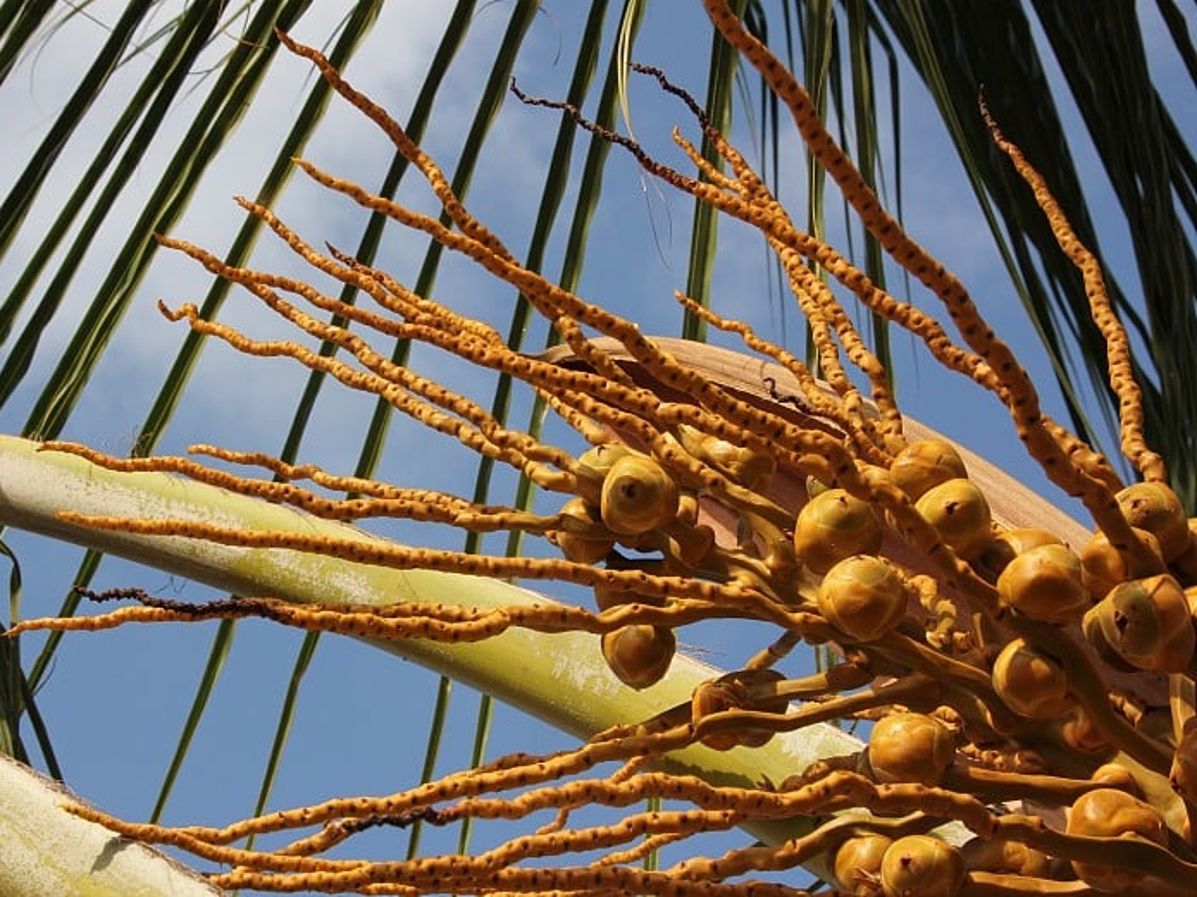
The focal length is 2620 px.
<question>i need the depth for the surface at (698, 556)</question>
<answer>121 centimetres.</answer>
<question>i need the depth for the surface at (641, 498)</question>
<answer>117 centimetres.</answer>
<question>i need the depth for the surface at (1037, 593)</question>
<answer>112 centimetres.</answer>
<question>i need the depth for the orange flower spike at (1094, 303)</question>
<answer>126 centimetres.</answer>
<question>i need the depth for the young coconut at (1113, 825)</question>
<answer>110 centimetres.</answer>
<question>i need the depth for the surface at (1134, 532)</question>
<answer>114 centimetres.</answer>
